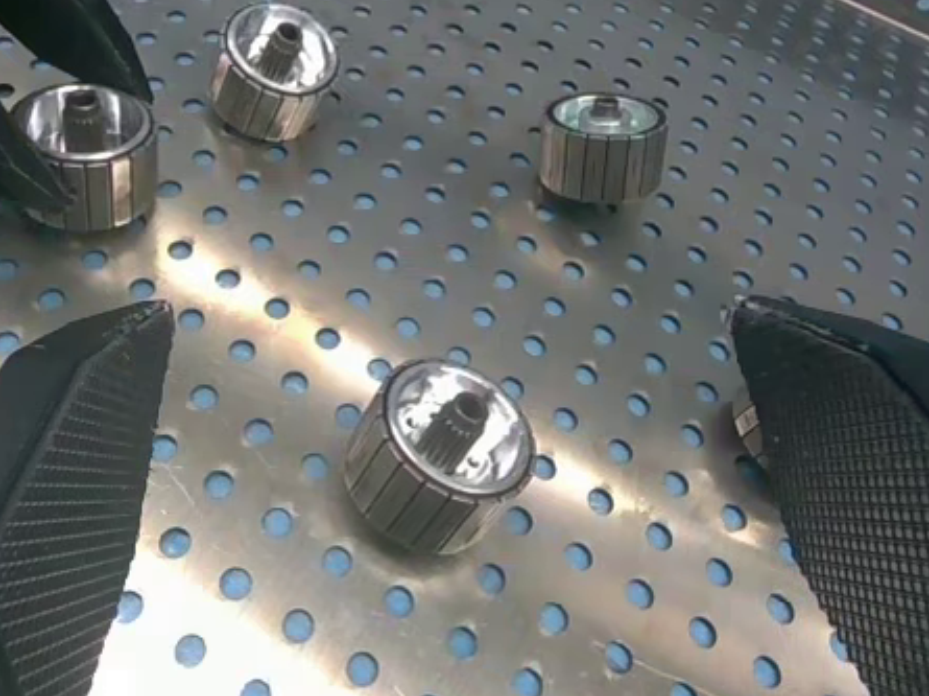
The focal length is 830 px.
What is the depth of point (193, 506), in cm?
18.4
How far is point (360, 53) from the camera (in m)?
0.298
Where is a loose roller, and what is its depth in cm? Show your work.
Location: (443, 454)
Opposite edges: (370, 530), (495, 387)
Apparent size = √((495 - 370)² + (530 - 387)²) = 190 px
Real size ≈ 4.2 cm
Distance = focal length · real size / apparent size = 830 · 4.2 / 190 = 18.3 cm
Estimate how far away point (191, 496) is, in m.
0.185
